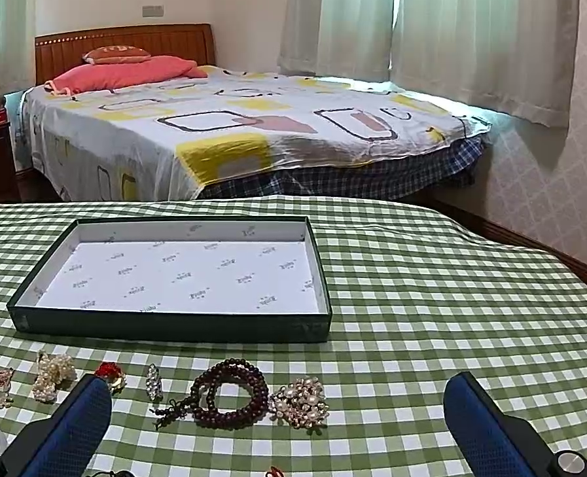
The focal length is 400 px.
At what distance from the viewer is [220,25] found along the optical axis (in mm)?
2754

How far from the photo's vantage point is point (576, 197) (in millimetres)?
1425

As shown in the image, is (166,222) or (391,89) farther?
(391,89)

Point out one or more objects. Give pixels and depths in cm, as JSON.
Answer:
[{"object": "green tray", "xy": [173, 324], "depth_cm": 35.2}]

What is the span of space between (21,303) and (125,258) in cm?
15.9

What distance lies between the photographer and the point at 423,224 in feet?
2.236

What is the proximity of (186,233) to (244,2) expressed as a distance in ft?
8.556

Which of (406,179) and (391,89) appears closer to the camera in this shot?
(406,179)

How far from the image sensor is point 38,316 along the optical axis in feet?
1.109

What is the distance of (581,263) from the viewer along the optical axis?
146.9cm

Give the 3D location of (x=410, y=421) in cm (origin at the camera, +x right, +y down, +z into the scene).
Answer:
(9.6, 14.7, 29.4)

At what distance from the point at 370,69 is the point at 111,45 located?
5.673 ft

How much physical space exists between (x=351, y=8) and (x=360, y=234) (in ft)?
5.826

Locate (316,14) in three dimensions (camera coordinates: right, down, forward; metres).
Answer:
(0.137, -1.260, 2.014)

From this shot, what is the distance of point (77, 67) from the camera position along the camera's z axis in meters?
2.056

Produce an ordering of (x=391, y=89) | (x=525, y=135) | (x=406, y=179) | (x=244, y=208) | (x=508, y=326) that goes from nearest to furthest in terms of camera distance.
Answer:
(x=508, y=326) < (x=244, y=208) < (x=406, y=179) < (x=525, y=135) < (x=391, y=89)

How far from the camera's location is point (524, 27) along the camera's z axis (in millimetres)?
1301

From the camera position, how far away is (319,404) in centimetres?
30.3
